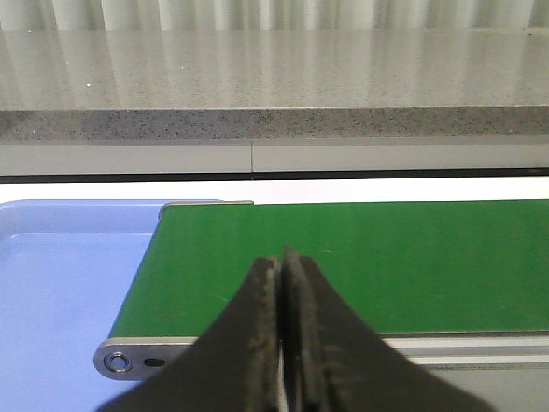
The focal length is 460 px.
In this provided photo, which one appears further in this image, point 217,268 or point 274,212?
point 274,212

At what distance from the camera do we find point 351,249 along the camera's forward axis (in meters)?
0.33

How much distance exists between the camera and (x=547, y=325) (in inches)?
10.35

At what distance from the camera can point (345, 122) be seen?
544mm

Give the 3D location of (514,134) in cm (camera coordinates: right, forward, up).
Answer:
(29.3, 55.5, 8.8)

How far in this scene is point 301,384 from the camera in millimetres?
86

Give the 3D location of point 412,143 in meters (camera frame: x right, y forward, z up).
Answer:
(0.172, 0.567, 0.078)

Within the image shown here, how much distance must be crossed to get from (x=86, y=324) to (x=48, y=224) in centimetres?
15.6

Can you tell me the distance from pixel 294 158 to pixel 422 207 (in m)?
0.23

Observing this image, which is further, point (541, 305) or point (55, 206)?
point (55, 206)

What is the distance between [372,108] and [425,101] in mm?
69

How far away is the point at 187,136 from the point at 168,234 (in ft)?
0.75

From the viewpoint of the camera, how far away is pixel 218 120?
54.4cm

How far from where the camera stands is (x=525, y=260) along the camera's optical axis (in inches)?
12.39

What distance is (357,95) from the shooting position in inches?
22.54

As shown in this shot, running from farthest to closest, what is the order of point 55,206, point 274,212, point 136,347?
point 55,206 > point 274,212 > point 136,347

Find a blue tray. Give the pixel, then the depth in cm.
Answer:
(45,295), 39.6 cm

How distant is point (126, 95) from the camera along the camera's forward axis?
0.59 meters
